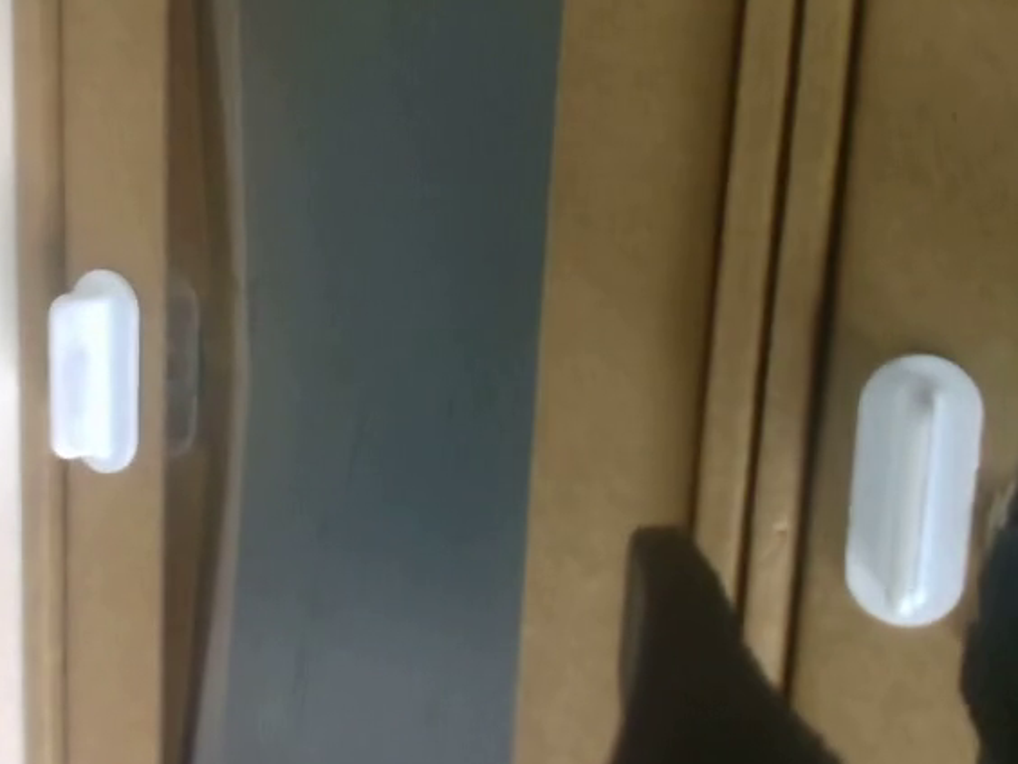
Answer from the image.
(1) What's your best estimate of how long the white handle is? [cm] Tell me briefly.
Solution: Best guess, 3.9 centimetres.
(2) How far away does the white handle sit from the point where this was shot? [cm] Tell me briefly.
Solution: 15.2 centimetres, roughly.
